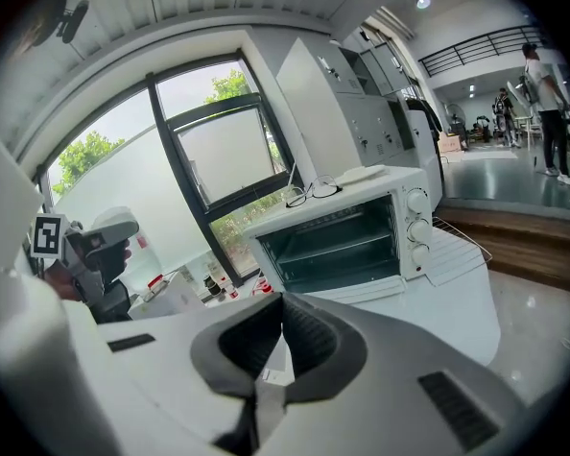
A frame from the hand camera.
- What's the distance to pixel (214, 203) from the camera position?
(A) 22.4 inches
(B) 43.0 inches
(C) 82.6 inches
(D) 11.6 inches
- (B)
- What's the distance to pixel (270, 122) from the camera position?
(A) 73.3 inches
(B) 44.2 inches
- (B)
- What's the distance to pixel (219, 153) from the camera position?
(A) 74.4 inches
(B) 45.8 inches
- (B)
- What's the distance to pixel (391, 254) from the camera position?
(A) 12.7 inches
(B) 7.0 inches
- (A)
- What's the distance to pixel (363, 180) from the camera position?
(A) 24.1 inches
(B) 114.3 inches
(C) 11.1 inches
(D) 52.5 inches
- (C)
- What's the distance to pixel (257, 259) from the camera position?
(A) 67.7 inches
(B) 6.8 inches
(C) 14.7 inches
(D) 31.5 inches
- (C)
